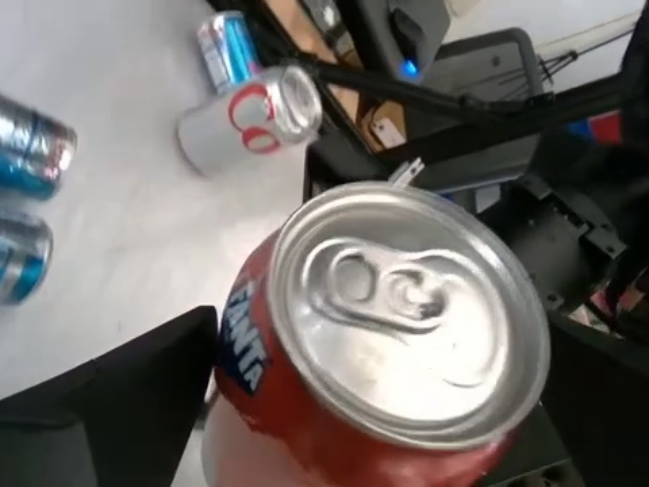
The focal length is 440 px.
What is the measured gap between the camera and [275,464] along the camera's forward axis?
87 millimetres

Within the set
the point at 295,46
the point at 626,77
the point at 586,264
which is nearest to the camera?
the point at 586,264

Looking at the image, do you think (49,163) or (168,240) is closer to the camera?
(49,163)

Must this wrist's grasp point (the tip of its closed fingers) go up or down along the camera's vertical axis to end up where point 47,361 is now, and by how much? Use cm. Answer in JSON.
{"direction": "down", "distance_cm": 5.6}

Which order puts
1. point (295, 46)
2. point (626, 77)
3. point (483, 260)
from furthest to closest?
point (295, 46), point (626, 77), point (483, 260)

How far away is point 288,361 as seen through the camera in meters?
0.079

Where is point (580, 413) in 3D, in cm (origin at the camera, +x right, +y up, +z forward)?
(5.0, -3.3, 8.4)

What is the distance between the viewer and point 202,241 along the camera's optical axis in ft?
1.341

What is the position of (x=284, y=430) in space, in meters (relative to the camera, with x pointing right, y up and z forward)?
(-0.008, -0.035, 0.082)

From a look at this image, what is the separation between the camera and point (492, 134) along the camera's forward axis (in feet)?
1.886

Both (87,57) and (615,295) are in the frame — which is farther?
(87,57)

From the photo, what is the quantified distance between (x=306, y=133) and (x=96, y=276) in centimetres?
19.9

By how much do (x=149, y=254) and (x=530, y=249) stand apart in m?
0.293

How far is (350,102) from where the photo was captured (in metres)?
0.745

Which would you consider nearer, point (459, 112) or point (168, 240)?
point (168, 240)

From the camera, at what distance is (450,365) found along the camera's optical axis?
8.4cm

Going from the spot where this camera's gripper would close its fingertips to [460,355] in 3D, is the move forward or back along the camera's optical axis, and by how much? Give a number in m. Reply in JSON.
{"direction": "back", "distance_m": 0.024}

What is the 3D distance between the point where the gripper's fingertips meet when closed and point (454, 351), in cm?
2.8

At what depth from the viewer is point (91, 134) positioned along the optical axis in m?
0.333

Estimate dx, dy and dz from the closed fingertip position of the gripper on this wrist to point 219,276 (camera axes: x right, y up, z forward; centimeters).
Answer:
(-11.1, -1.2, 30.9)

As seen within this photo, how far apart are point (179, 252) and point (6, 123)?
17.0 centimetres

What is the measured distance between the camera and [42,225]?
251 mm

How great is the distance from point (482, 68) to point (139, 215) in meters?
1.168

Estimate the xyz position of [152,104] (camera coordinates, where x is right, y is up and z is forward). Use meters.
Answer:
(-0.152, 0.122, 0.387)

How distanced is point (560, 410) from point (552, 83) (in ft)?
12.084

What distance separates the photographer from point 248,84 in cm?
35.5
